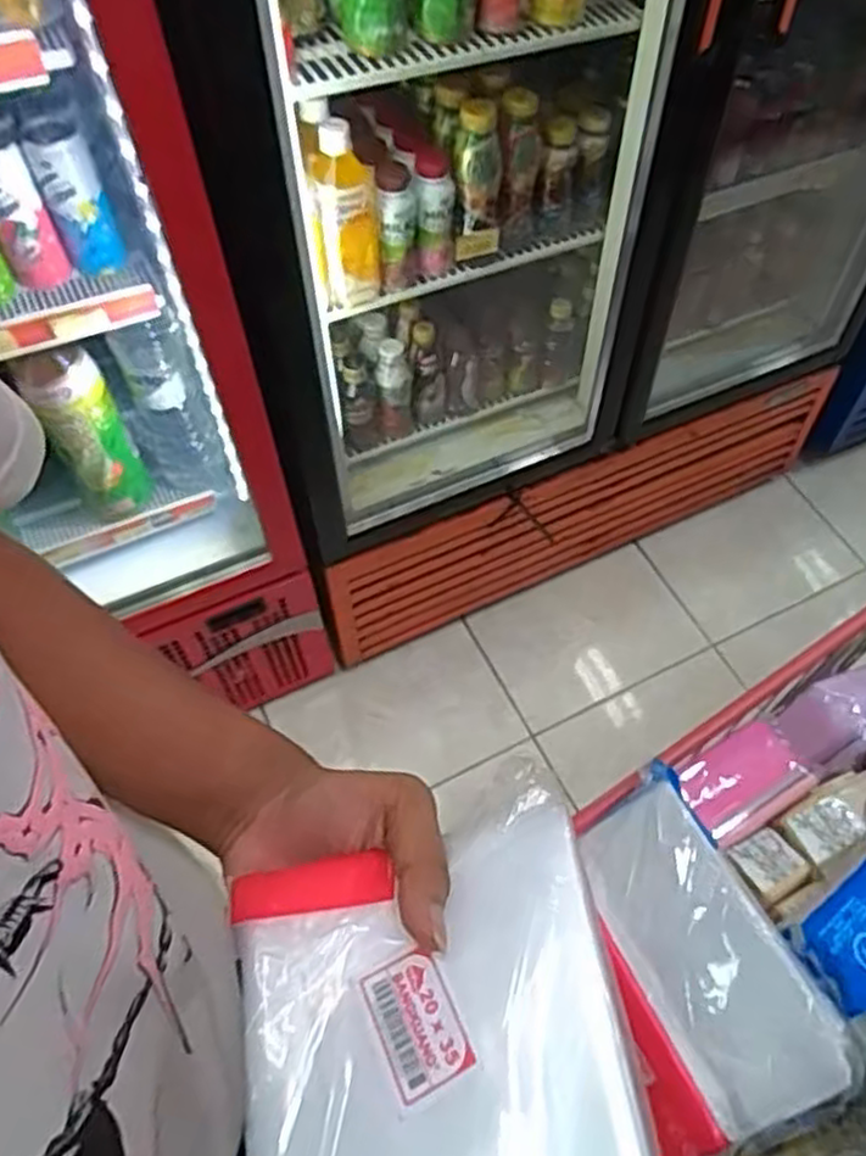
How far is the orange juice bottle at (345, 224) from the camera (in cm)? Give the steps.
Edge pixels: (332, 116), (361, 305)
Real span ≈ 21.5 cm
Apparent span = √((361 - 332)² + (305 - 116)²) = 191 px
Focal length ≈ 840 px
Depth = focal length × real span / apparent span = 840 × 21.5 / 191 = 94.6 cm
